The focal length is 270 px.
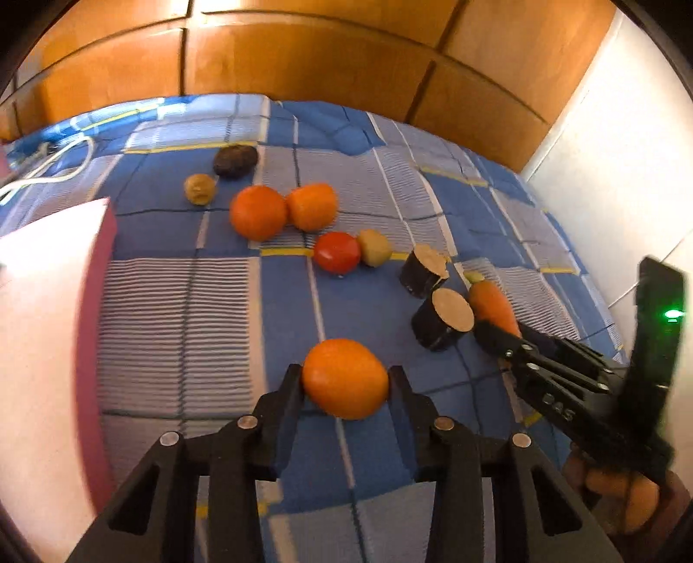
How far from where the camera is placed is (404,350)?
164 millimetres

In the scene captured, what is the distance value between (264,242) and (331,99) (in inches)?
12.99

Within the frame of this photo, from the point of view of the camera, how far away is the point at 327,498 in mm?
104

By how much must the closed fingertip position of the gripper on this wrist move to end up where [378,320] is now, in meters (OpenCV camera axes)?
(0.022, -0.023, 0.041)

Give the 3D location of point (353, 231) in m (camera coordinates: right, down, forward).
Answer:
(0.008, -0.057, 0.211)

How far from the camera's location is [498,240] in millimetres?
277

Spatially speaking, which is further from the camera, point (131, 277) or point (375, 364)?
point (131, 277)

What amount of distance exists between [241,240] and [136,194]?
12.4 centimetres

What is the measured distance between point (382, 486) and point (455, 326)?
101mm

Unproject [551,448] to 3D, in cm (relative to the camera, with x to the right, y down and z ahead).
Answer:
(17.5, 12.3, 14.7)

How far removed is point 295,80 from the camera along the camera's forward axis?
0.981 ft

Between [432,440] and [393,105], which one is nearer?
[432,440]

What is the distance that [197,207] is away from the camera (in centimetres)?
18.2

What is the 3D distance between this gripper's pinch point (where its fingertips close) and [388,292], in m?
0.08

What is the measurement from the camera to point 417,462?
0.07 m

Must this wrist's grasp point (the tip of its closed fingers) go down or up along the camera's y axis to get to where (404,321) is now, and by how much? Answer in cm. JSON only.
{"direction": "up", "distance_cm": 2.2}

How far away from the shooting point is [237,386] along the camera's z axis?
0.407ft

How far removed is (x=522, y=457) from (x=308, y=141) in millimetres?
324

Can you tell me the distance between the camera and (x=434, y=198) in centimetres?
24.4

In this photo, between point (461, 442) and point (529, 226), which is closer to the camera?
point (461, 442)

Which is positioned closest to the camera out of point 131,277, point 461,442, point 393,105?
point 461,442

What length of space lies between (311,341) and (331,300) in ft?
0.11

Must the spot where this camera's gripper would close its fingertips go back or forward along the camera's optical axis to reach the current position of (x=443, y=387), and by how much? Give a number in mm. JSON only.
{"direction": "forward", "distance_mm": 24}

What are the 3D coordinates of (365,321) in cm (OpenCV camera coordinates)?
(1.3, 1.2, 16.8)

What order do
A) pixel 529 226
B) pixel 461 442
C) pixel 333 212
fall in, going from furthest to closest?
pixel 529 226 > pixel 333 212 > pixel 461 442

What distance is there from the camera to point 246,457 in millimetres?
64

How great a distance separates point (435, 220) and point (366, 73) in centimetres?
29.9
